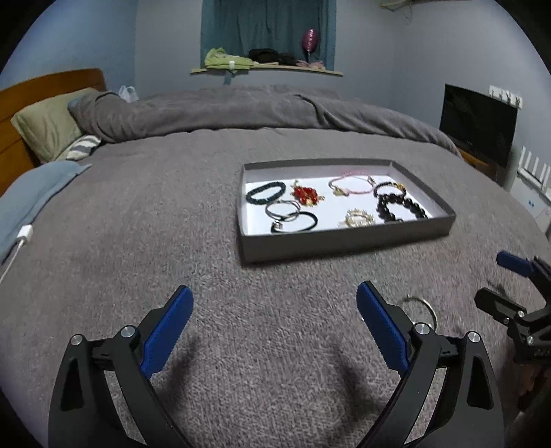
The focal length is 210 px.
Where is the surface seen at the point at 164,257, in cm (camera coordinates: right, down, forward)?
(-12.1, 3.3, 20.7)

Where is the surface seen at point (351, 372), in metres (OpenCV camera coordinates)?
(0.051, 0.098, 0.113)

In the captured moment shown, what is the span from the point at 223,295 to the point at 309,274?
81 millimetres

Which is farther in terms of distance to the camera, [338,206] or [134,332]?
[338,206]

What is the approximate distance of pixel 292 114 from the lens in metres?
0.67

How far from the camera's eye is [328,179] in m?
0.36

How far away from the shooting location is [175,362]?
11.6cm

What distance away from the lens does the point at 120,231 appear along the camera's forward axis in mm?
238

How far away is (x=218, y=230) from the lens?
246 millimetres

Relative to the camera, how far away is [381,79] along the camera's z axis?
6.028ft

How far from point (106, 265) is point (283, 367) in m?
0.22

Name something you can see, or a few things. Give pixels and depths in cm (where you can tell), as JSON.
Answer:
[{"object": "dark screen", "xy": [479, 124]}, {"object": "grey tray", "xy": [344, 240], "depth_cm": 20.4}, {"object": "white charger cable", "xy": [21, 241]}, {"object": "silver bangle", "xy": [425, 307]}, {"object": "bed cover", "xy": [172, 224], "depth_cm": 25.2}]

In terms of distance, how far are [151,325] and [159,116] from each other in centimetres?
84.4

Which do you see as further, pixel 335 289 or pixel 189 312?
pixel 335 289

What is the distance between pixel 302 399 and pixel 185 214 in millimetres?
254

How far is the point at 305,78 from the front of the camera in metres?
1.84

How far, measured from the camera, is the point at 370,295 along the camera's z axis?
0.10m

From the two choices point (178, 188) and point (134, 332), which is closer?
point (134, 332)
